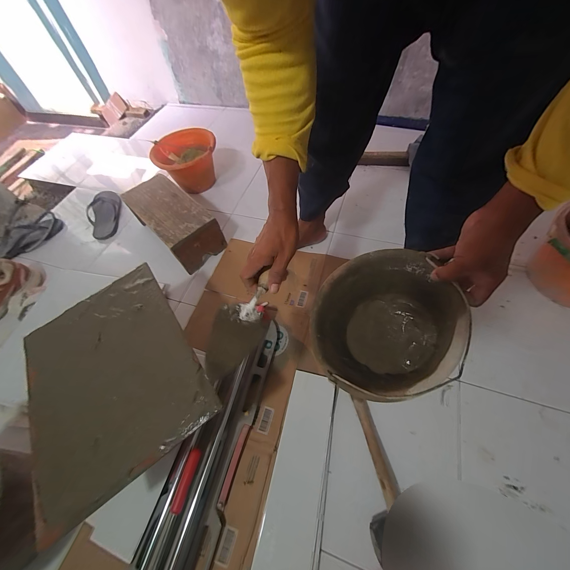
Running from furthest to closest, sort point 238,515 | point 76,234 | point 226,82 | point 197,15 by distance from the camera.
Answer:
1. point 226,82
2. point 197,15
3. point 76,234
4. point 238,515

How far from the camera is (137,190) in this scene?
2.932ft

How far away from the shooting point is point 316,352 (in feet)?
1.534

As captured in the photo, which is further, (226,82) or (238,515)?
(226,82)

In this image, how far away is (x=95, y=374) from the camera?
0.483 metres

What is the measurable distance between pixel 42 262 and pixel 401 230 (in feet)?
4.398

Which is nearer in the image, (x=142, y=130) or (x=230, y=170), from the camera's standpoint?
(x=230, y=170)

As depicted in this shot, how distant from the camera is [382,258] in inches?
18.92

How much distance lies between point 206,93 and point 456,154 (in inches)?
60.63

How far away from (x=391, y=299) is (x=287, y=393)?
0.339m

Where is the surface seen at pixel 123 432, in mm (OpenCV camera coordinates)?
(-264, 242, 419)

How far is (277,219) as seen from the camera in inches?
16.25

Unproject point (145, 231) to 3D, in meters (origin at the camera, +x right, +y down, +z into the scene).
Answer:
(-0.567, -0.217, 1.039)

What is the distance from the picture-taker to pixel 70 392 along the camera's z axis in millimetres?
467

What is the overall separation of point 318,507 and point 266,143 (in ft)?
2.250

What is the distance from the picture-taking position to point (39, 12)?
140.9cm

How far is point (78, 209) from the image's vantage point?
108.2 centimetres

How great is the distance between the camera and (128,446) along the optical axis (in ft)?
1.329

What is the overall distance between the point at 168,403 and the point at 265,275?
270 millimetres

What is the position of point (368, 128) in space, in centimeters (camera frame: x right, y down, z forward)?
(18.4, -34.5, 56.5)

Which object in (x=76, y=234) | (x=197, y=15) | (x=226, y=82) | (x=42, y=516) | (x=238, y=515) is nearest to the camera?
(x=42, y=516)

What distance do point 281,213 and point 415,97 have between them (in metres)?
1.262

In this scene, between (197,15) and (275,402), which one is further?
(197,15)
